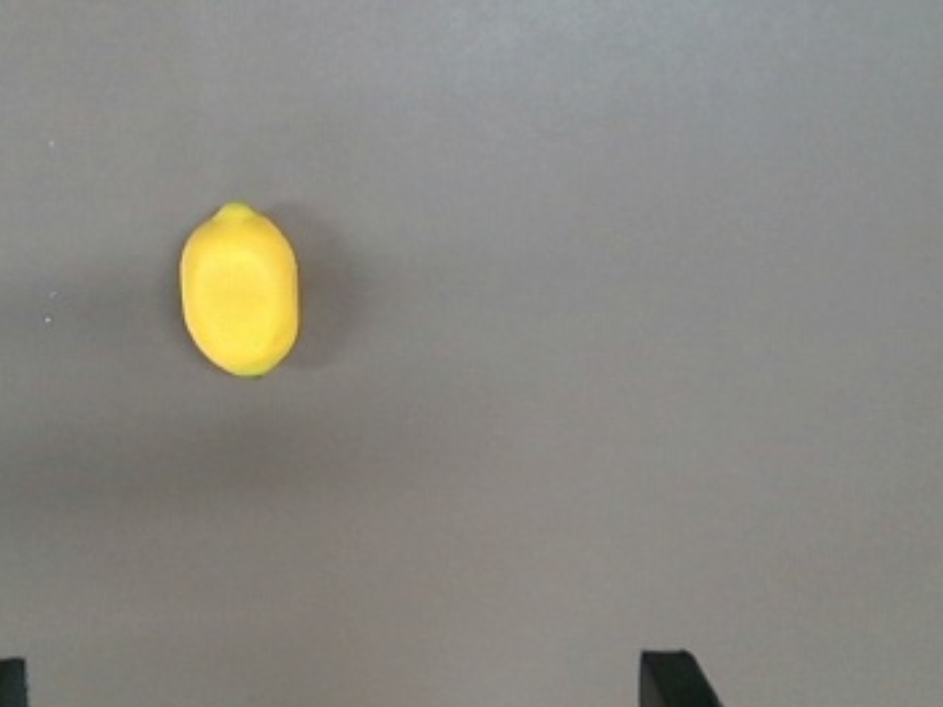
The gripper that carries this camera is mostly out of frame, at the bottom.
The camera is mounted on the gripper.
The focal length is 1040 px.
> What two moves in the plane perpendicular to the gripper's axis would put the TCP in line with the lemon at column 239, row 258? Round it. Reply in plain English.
For a straight-on approach to the lemon at column 239, row 258, shift the end effector 7 centimeters left and 4 centimeters up.
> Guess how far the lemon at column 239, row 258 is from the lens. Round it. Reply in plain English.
Along the camera's viewing axis, the lemon at column 239, row 258 is 52 centimeters out.
